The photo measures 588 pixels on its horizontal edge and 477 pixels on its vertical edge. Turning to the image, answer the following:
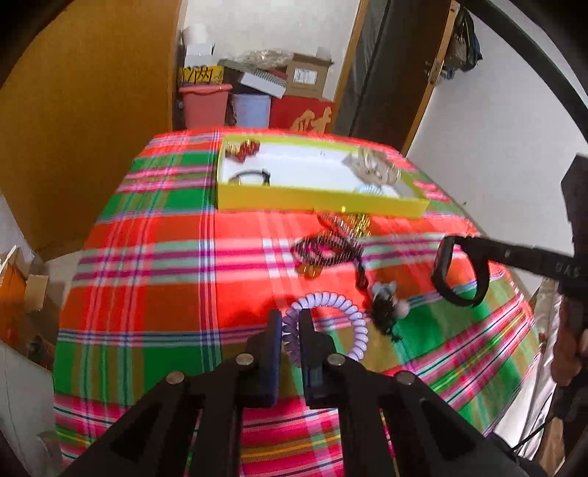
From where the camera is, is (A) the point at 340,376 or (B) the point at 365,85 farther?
(B) the point at 365,85

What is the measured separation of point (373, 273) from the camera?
0.206 m

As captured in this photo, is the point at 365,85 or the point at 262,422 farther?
the point at 365,85

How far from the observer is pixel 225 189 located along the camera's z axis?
0.206 m

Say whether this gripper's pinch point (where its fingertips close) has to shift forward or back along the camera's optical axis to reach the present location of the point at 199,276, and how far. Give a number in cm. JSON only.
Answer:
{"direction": "forward", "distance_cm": 3.9}

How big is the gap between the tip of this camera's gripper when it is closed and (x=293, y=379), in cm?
4.5

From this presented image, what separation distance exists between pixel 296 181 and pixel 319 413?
0.860 feet

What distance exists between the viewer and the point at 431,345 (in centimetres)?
16.1

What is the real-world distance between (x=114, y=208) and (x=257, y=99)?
35.43 inches

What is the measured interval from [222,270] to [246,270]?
0.065 ft

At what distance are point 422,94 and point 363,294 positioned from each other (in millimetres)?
1285

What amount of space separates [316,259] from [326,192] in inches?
3.06

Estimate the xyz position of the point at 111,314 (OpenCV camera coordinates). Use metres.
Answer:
(-0.139, 0.045, 0.129)

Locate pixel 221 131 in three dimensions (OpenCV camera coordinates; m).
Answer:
(-0.141, -0.250, 0.386)

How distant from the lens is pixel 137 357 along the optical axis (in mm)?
116

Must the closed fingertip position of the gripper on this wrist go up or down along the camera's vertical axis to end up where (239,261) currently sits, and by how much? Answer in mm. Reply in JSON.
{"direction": "up", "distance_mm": 30}

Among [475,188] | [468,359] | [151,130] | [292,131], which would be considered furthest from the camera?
[475,188]

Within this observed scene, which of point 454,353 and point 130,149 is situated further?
point 130,149

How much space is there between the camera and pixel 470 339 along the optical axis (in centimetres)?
16.8

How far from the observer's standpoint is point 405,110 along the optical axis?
1687 mm

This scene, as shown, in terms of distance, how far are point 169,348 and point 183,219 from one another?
0.428 feet

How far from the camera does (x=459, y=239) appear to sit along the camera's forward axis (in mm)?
156

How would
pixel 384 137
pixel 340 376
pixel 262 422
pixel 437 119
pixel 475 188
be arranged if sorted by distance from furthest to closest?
pixel 384 137, pixel 437 119, pixel 475 188, pixel 262 422, pixel 340 376

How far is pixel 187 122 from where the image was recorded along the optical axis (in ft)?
2.445

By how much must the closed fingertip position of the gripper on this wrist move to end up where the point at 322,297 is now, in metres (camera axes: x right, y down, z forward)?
(0.020, -0.009, 0.009)

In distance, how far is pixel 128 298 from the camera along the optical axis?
14.2 cm

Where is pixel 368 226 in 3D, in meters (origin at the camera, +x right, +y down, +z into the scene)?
(0.090, -0.035, 0.253)
